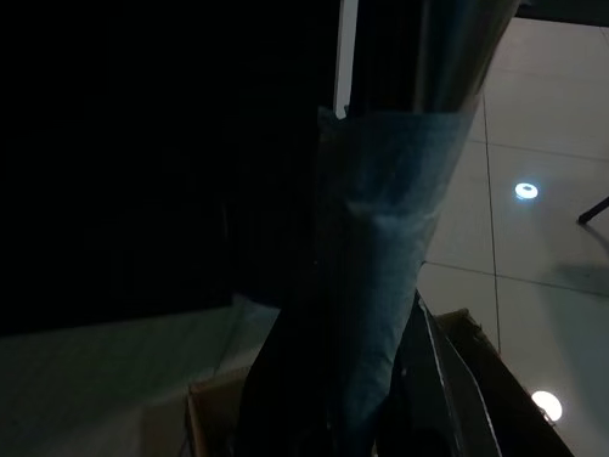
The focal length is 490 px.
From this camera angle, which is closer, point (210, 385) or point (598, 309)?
point (210, 385)

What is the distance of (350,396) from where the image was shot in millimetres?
68

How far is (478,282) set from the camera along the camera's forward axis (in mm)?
1056

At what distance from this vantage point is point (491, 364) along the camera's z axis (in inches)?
28.43

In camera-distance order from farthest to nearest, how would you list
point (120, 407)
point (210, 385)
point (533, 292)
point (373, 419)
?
point (533, 292)
point (120, 407)
point (210, 385)
point (373, 419)

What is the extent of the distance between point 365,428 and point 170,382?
0.868 metres

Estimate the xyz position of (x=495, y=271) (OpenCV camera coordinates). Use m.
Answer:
(0.429, 0.097, 1.081)

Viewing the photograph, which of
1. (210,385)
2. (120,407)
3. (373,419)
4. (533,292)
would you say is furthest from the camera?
(533,292)

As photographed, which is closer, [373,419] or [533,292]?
[373,419]

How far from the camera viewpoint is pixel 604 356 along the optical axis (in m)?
0.922

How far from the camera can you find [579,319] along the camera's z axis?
3.235 feet

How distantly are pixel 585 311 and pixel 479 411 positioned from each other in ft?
3.604

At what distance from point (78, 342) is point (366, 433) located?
97.2 centimetres

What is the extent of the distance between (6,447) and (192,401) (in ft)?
1.241

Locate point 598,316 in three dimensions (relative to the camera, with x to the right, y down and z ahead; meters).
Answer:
(0.613, 0.184, 0.992)

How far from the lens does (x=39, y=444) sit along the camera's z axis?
80.0 centimetres

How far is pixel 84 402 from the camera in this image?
0.840 meters

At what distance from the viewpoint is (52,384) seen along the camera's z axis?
861 millimetres

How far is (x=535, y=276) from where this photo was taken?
1073 millimetres

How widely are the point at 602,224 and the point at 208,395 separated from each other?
1053 millimetres

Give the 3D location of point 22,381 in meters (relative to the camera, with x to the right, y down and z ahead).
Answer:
(-0.500, 0.271, 0.867)

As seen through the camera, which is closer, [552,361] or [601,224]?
[552,361]
